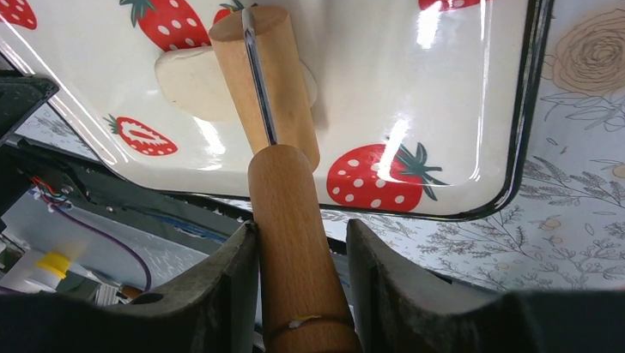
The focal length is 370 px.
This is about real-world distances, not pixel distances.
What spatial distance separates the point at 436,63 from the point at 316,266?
123mm

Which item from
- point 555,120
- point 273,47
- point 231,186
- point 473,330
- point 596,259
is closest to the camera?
point 473,330

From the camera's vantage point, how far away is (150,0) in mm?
210

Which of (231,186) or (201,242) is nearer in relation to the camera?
(231,186)

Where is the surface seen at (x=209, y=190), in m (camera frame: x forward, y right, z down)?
(0.343, -0.096, 0.013)

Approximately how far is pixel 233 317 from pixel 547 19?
165 millimetres

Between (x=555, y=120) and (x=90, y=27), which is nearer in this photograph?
(x=555, y=120)

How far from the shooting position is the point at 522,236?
0.886 feet

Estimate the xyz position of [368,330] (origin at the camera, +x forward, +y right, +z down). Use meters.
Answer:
(0.093, 0.014, 0.039)

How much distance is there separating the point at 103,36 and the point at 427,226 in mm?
272

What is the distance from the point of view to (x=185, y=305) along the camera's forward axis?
0.206ft

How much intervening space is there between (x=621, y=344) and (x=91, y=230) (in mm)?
653

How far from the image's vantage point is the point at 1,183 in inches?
17.23

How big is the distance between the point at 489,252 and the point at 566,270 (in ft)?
0.183

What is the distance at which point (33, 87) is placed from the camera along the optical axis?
0.289 meters

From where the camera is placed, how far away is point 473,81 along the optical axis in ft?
0.610

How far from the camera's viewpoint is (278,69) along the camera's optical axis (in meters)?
0.178

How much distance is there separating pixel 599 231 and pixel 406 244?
5.44 inches

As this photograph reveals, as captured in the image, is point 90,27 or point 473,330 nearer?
point 473,330

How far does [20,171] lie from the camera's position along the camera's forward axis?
0.455 meters

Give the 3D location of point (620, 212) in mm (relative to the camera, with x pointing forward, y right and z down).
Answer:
(225, 187, 22)

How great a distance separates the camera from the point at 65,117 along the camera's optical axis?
0.323 metres

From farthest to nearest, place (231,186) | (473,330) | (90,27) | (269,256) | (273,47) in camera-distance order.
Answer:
1. (231,186)
2. (90,27)
3. (273,47)
4. (269,256)
5. (473,330)
